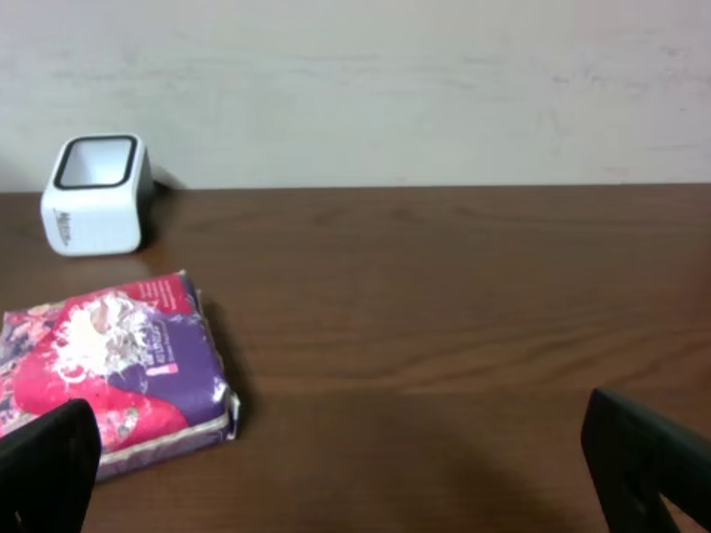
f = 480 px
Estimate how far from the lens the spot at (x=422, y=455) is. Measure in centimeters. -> 27.9 cm
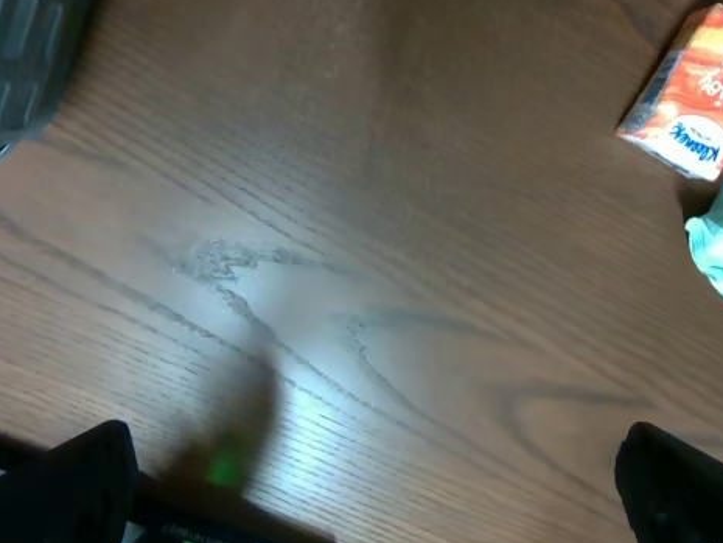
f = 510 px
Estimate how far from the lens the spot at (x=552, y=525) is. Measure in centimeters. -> 36.3 cm
